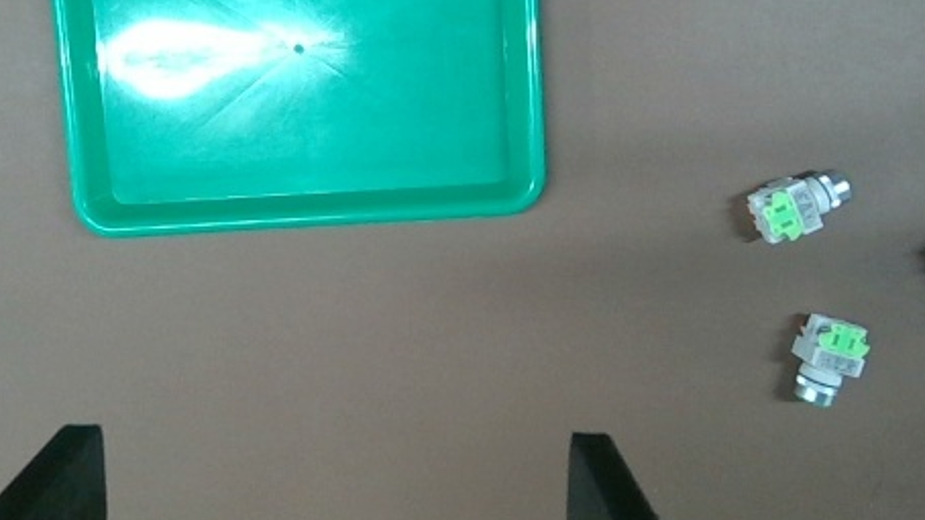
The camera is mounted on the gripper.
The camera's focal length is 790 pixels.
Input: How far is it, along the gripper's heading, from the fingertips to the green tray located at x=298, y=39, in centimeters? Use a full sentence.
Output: The fingertips would draw level with the green tray located at x=298, y=39 after a forward move of 41.9 centimeters.
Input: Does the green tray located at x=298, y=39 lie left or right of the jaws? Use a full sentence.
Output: With respect to the fingers, the green tray located at x=298, y=39 is located on the left.
